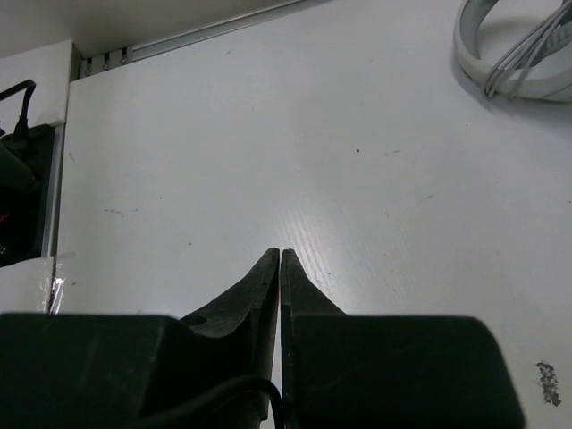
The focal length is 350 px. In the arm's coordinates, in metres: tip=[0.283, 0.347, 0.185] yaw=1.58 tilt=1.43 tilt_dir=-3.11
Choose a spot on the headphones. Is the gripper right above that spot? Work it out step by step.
Headphones: pixel (534, 71)
Where the gripper would land: (309, 342)
Gap right in the picture ≈ 0.232 m
Gap up in the picture ≈ 0.241 m
Picture right, in the arm's axes = (cos(yaw), sin(yaw)) = (cos(1.58), sin(1.58)) = (-0.009, 1.000)
Picture up, in the arm's axes = (-sin(yaw), cos(yaw)) = (-1.000, -0.009)
Move = gap right · picture right + gap up · picture up = 0.232 · (-0.009, 1.000) + 0.241 · (-1.000, -0.009) = (-0.243, 0.230) m
Goal = tip + move = (0.283, 0.347) + (-0.243, 0.230) = (0.040, 0.577) m
Distance to move = √((-0.243)² + 0.230²) = 0.335 m
Lined up (within 0.02 m)? 0.335 ≥ 0.02, so no
